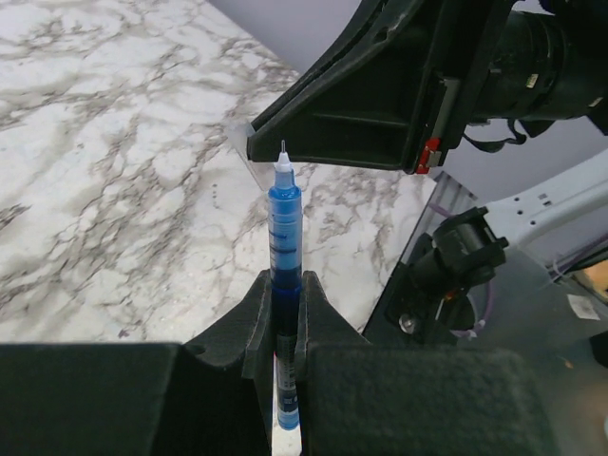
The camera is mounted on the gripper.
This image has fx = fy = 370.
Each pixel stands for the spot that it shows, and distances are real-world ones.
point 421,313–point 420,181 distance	30.6 centimetres.
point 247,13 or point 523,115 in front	Point 523,115.
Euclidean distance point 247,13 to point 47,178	56.9 centimetres.
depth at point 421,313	52.4 centimetres.
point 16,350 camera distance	3.4 centimetres.
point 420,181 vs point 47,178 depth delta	32.2 centimetres.
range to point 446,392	3.1 centimetres.
